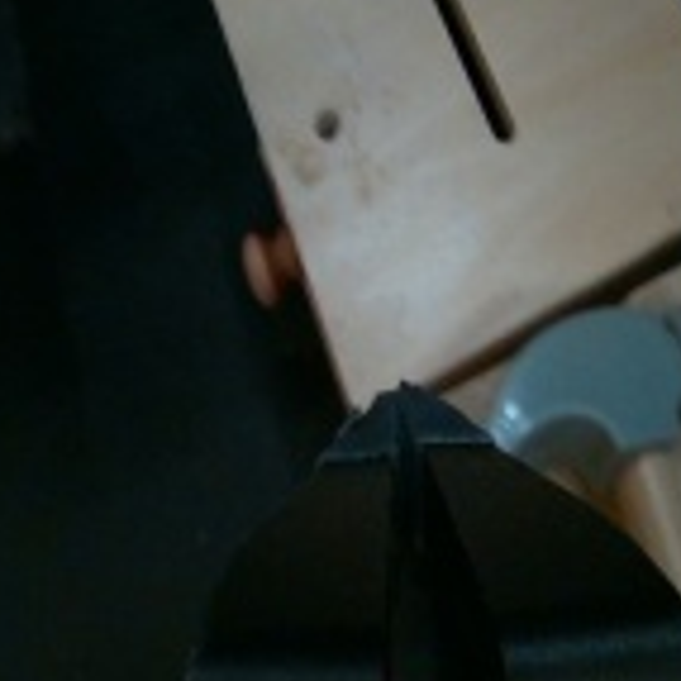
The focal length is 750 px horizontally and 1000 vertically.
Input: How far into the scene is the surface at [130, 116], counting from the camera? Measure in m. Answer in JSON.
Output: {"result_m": 0.437}
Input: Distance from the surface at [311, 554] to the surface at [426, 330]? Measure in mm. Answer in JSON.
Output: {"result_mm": 152}
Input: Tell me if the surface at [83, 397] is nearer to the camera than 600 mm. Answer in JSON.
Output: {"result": true}
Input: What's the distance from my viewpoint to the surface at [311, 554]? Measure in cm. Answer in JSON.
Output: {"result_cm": 8.8}
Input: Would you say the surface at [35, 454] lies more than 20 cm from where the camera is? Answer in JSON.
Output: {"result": true}
